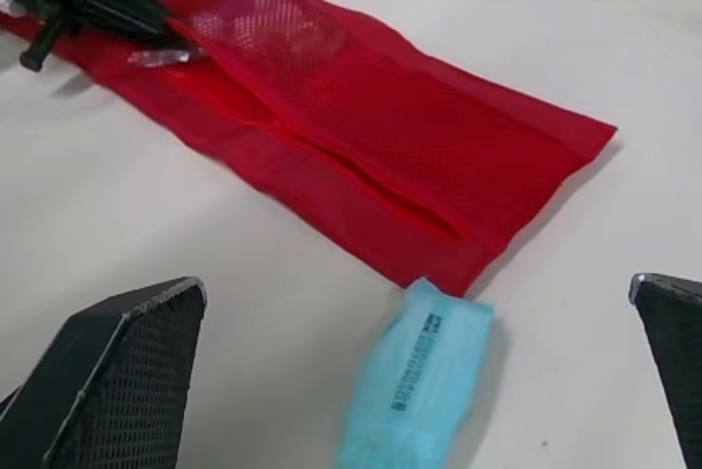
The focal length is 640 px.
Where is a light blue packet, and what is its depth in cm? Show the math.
Pixel: (416, 382)
Endpoints: (362, 370), (466, 411)
Size in pixels = √((466 − 362)² + (411 − 370)²) = 112 px
True size ≈ 4.5 cm
Depth = focal length × true size ÷ size in pixels = 640 × 4.5 ÷ 112 = 25.7 cm
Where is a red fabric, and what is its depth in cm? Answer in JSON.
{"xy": [420, 163], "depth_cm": 36.5}
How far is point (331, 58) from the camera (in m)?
0.43
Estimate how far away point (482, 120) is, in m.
0.40
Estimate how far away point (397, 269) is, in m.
0.32
